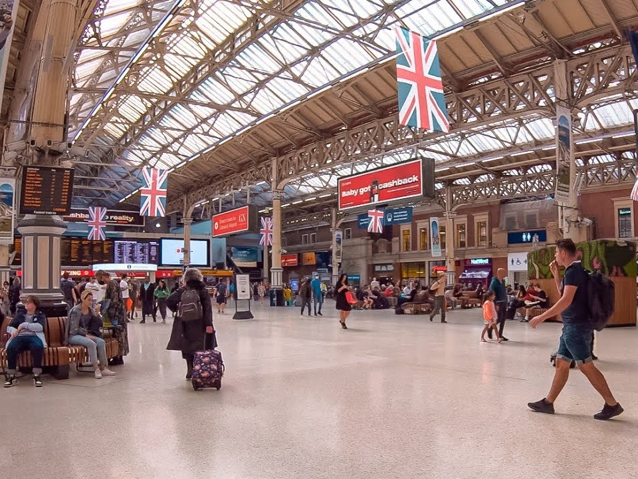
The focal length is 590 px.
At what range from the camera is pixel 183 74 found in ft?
77.1

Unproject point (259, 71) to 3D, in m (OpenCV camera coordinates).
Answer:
(-1.86, -5.29, 18.75)

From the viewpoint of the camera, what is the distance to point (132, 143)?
30.3 meters

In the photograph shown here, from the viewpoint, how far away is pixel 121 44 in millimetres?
17708

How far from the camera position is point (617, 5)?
14624mm

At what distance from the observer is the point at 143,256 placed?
128 feet

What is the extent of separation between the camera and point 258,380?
755cm

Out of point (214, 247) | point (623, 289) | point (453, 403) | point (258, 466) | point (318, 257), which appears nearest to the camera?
point (258, 466)

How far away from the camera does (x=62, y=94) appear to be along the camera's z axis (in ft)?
34.2

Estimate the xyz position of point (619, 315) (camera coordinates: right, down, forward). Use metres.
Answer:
(7.70, 1.93, 14.70)

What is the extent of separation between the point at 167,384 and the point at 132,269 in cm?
2141

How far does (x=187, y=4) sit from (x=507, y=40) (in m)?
9.66

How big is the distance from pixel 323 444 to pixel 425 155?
26.6 meters

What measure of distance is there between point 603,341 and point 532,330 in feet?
9.92

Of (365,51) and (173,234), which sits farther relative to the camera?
(173,234)

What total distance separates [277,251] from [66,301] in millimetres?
17511

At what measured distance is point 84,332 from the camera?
8.48m

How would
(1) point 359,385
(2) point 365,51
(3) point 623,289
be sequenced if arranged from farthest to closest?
(2) point 365,51 > (3) point 623,289 > (1) point 359,385

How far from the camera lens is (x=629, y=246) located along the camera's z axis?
1542 cm

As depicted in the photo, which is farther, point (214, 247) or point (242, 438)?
point (214, 247)

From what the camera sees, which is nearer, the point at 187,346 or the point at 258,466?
the point at 258,466

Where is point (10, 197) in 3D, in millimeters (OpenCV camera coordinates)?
(-9970, -1348, 19766)

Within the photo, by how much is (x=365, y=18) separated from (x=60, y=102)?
363 inches
